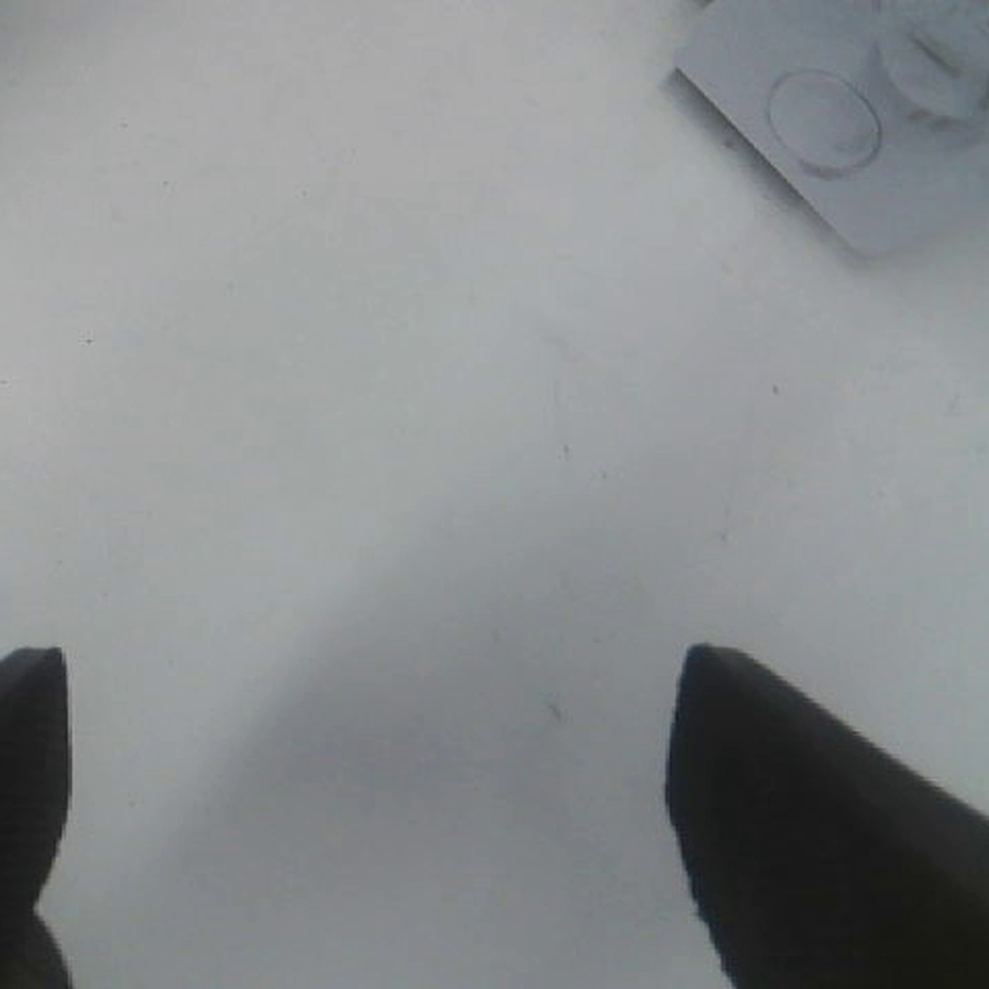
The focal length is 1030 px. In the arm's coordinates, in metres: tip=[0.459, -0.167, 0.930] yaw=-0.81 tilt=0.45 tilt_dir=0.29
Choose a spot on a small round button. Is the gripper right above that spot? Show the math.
Small round button: pixel (821, 118)
Where the gripper would land: (223, 581)
Offset right in the image: about 0.170 m
Offset up in the image: about 0.136 m
Image right, in the arm's axes = (cos(yaw), sin(yaw)) = (cos(-0.81), sin(-0.81)) = (0.689, -0.724)
Image up, in the arm's axes = (-sin(yaw), cos(yaw)) = (0.724, 0.689)
Move = offset right * image right + offset up * image up = 0.170 * (0.689, -0.724) + 0.136 * (0.724, 0.689) = (0.216, -0.029) m
Target = tip + move = (0.459, -0.167) + (0.216, -0.029) = (0.675, -0.196) m
Length of the move = sqrt(0.216^2 + (-0.029)^2) = 0.218 m
Lined up (within 0.02 m)? 0.218 >= 0.02, so no
